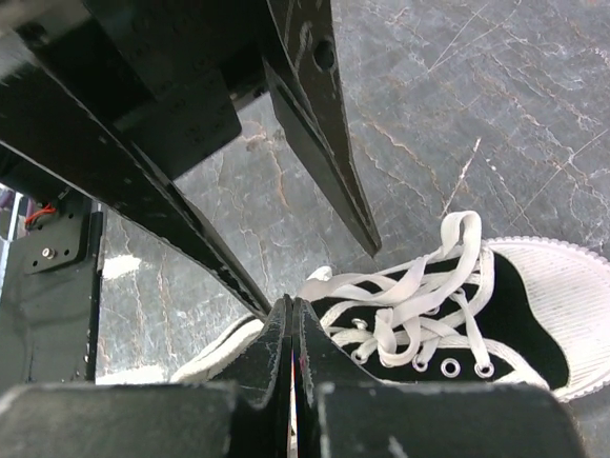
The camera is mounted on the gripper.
- Suppose you drive the end effector forward by 1 cm. Would you still come up short of the shoe at pixel (510, 310)? (yes/no)
- Yes
- Give me the side offset to the shoe at pixel (510, 310), measured from the fingertips. Roughly is fine.
- Right 11 cm
